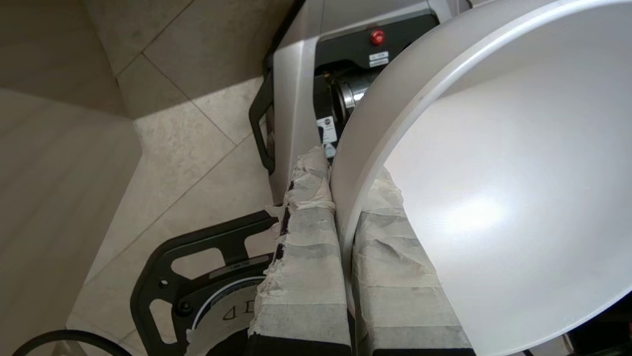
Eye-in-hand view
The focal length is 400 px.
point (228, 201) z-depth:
114.8 centimetres.
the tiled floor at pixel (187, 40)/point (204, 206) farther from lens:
Point (204, 206).
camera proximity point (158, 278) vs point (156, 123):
Point (158, 278).
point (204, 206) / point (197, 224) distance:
6.1 centimetres.
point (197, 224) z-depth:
114.9 centimetres.
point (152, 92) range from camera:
100.2 centimetres.
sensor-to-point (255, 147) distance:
110.9 centimetres.
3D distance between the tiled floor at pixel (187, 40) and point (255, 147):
32.2 centimetres.
